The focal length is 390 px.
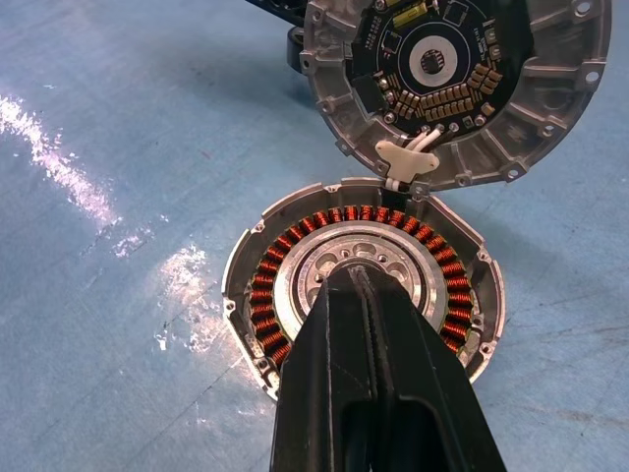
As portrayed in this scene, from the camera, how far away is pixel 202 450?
0.14 meters

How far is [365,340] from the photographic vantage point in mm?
70

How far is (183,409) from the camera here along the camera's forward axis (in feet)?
0.51

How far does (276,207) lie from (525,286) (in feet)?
0.37

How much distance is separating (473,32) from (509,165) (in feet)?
0.15

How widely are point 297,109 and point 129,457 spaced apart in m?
0.20

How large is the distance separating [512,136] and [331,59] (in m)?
0.07

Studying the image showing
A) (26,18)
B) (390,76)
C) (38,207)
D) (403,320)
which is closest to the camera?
(403,320)

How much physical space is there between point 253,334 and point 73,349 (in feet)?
0.31

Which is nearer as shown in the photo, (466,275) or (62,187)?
(466,275)

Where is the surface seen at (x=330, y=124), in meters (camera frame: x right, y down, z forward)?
(0.008, -0.046, 0.159)

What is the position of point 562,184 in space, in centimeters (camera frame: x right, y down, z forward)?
(12.9, -2.7, 19.7)

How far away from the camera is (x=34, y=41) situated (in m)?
0.35

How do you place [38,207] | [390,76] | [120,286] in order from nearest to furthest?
[390,76], [120,286], [38,207]

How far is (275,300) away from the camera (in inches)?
5.59

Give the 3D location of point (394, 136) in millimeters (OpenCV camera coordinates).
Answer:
(32, -38, 149)

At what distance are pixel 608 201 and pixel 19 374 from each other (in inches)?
11.31

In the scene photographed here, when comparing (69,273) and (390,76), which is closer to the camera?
(390,76)

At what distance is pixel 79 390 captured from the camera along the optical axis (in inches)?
6.40

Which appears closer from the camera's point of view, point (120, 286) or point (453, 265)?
point (453, 265)

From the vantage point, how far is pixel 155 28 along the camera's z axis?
339mm

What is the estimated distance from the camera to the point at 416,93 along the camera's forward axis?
13.9 cm

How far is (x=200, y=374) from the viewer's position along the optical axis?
6.34 inches
